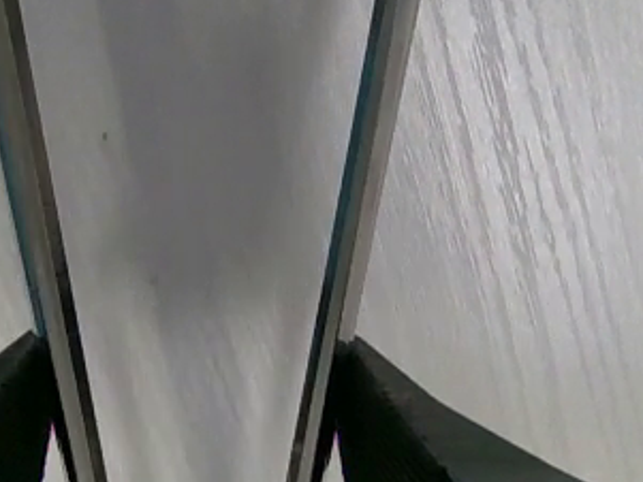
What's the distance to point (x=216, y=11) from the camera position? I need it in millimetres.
Point (x=216, y=11) sits 141 mm from the camera.

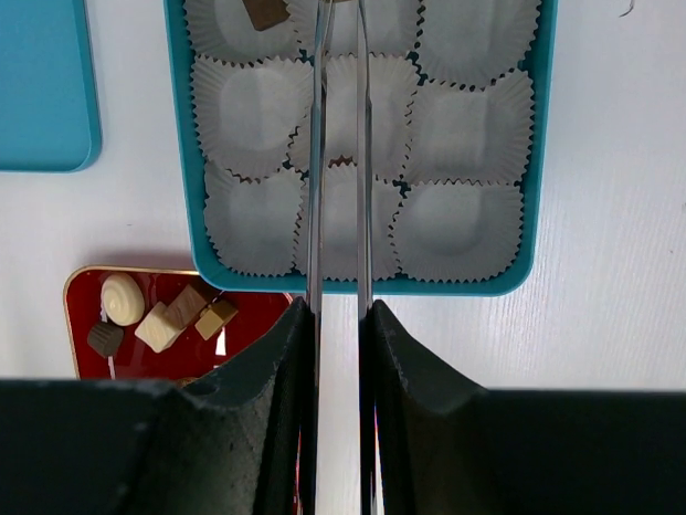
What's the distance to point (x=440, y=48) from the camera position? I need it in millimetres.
Point (x=440, y=48) sits 231 mm from the camera.

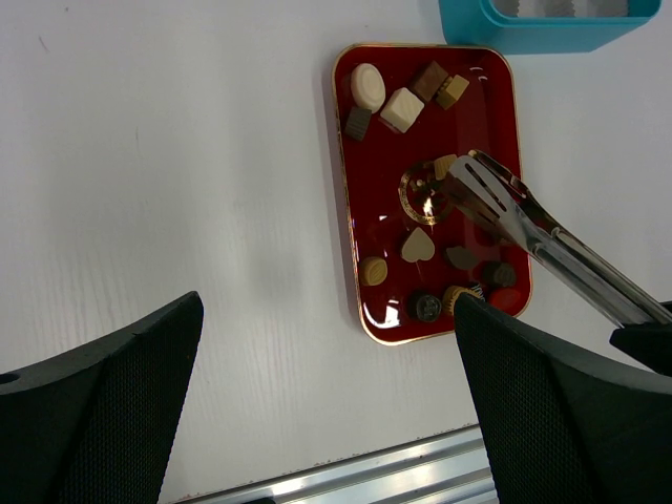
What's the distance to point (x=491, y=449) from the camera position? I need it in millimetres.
Point (x=491, y=449) sits 117 mm from the camera.

